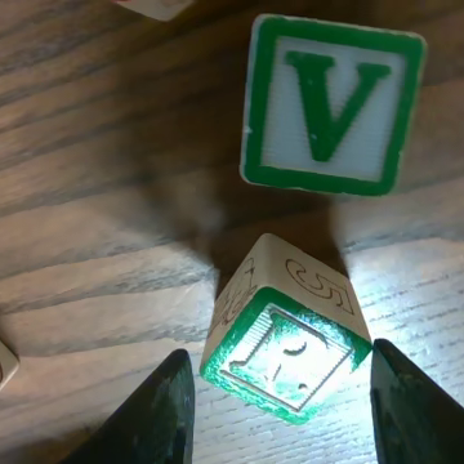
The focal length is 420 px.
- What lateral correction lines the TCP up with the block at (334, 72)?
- 0.011 metres to the right.
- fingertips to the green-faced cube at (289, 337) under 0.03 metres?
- Yes.
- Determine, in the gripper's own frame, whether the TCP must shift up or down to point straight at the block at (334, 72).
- Up.
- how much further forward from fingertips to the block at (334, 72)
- Approximately 0.006 metres.
